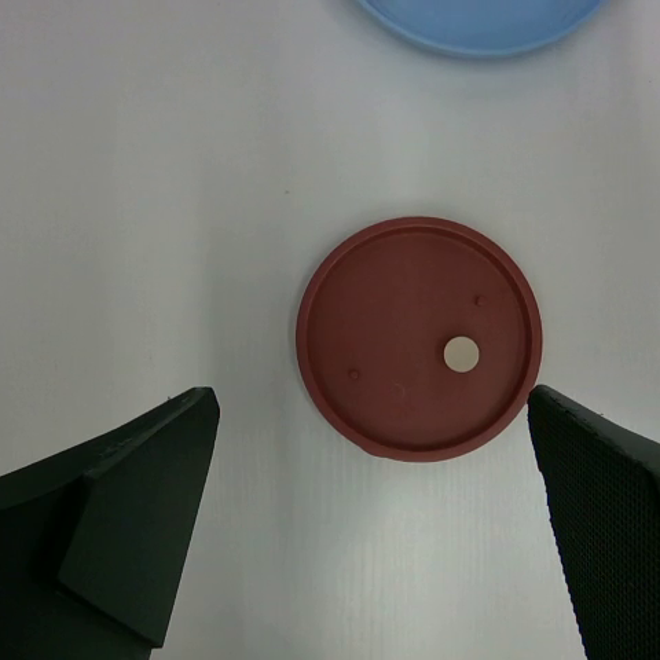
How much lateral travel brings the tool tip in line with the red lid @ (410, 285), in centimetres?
right 2.5 centimetres
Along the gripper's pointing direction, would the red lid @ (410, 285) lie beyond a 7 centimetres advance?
yes
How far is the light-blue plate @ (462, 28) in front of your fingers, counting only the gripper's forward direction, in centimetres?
about 28.4 centimetres
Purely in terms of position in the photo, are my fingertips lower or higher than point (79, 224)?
lower
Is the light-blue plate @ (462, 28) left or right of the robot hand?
right
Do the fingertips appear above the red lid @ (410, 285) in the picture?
no
